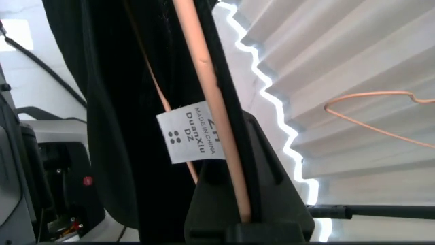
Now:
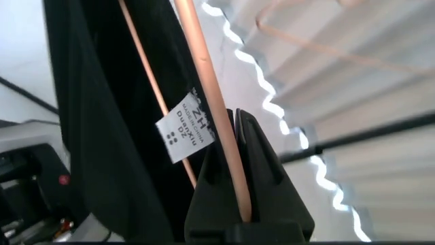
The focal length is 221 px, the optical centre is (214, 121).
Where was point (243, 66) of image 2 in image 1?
[269, 105]
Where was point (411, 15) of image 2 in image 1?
out of view
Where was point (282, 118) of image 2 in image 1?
[299, 163]
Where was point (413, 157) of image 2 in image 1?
out of view
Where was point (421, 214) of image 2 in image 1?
out of view
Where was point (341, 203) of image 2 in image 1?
out of view
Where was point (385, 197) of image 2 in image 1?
out of view
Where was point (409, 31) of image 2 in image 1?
out of view
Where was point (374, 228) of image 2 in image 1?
out of view
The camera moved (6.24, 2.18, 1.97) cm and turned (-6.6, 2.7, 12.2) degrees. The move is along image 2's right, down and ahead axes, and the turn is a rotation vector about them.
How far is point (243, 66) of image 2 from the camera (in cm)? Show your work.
Same point in image 1: (269, 105)
Lens distortion: small
With the camera's turn undone = (269, 105) rotated by (6.6, -2.7, -12.2) degrees = (252, 69)
Shift in x = 252 - 243 = 9 px, too small to triangulate
Depth by eye ≈ 148.2 cm
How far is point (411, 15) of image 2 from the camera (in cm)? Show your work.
Same point in image 1: out of view, so can't triangulate
Depth by eye ≈ 76.5 cm
